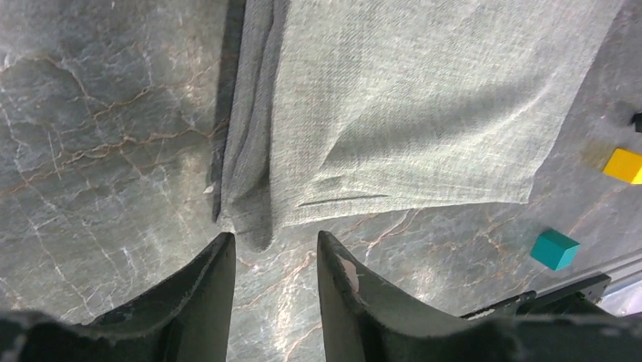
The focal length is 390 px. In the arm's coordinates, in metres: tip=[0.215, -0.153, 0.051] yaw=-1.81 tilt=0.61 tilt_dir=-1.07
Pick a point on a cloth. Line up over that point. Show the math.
Cloth: at (413, 71)
Where the gripper would land: (234, 196)
Error right in the picture ≈ 0.100 m
Error up in the picture ≈ 0.047 m
Picture right, in the arm's axes = (cos(yaw), sin(yaw)) = (cos(-1.81), sin(-1.81)) = (-0.237, -0.972)
Picture up, in the arm's axes = (-sin(yaw), cos(yaw)) = (0.972, -0.237)
Move = error right · picture right + error up · picture up = 0.100 · (-0.237, -0.972) + 0.047 · (0.972, -0.237) = (0.022, -0.108) m
Target = tip + move = (0.215, -0.153) + (0.022, -0.108) = (0.237, -0.261) m
Distance to move = √(0.022² + (-0.108)²) = 0.110 m
Lined up before the move (within 0.02 m)? 0.110 ≥ 0.02, so no
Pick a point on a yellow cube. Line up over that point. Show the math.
Yellow cube: at (628, 167)
Where the gripper would land: (234, 196)
Error right in the picture ≈ 0.378 m
Error up in the picture ≈ -0.062 m (as if seen from straight overhead; perspective puts the point's pixel above the landing spot)
Picture right, in the arm's axes = (cos(yaw), sin(yaw)) = (cos(-1.81), sin(-1.81)) = (-0.237, -0.972)
Picture up, in the arm's axes = (-sin(yaw), cos(yaw)) = (0.972, -0.237)
Move = error right · picture right + error up · picture up = 0.378 · (-0.237, -0.972) + (-0.062) · (0.972, -0.237) = (-0.150, -0.353) m
Target = tip + move = (0.215, -0.153) + (-0.150, -0.353) = (0.065, -0.506) m
Distance to move = √((-0.150)² + (-0.353)²) = 0.384 m
Lined up before the move (within 0.02 m)? 0.384 ≥ 0.02, so no
